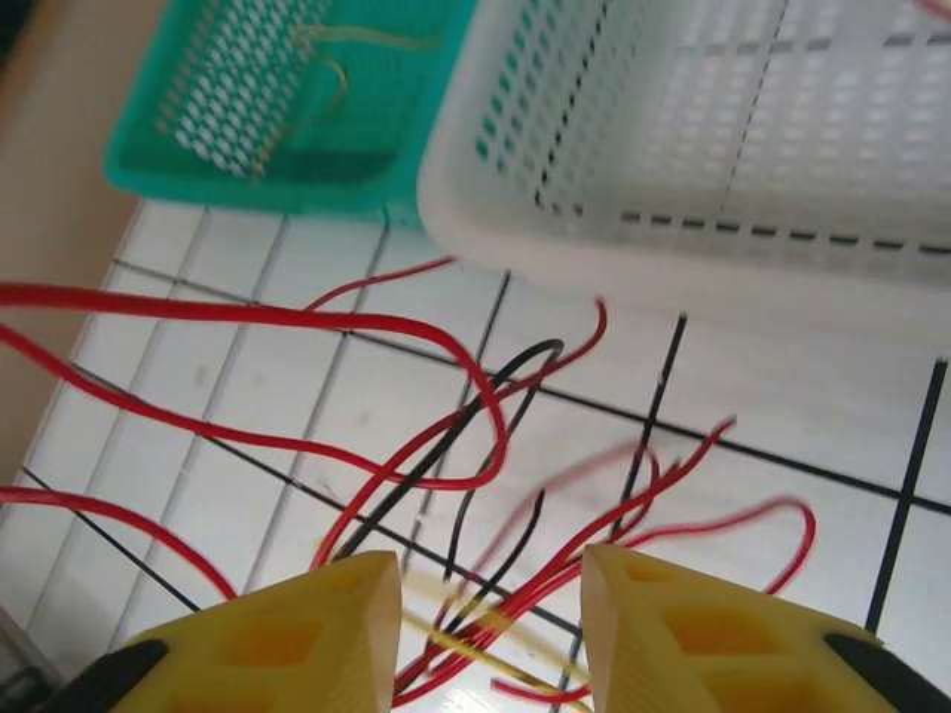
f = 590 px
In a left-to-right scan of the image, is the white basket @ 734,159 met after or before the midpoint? after
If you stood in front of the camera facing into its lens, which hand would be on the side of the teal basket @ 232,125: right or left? right
